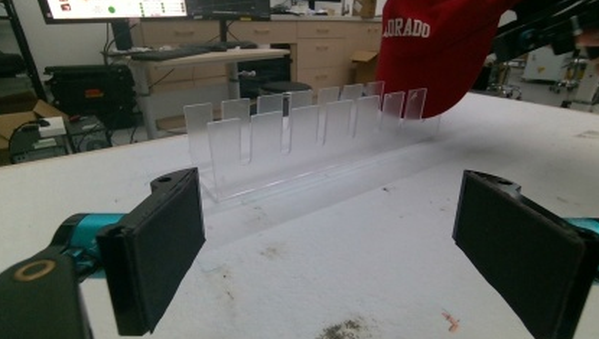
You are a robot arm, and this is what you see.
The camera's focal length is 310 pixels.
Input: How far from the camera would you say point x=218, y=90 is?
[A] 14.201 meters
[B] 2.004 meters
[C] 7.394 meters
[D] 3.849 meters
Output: [B]
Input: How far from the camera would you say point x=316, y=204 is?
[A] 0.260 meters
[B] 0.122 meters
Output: [A]
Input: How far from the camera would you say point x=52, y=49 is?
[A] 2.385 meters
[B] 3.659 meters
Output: [A]
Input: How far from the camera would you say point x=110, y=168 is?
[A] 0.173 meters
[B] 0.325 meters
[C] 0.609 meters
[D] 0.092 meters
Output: [B]
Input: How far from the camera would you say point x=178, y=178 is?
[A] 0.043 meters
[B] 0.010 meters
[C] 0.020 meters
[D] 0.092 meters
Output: [D]
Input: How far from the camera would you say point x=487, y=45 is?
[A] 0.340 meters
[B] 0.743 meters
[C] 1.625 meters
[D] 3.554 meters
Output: [A]
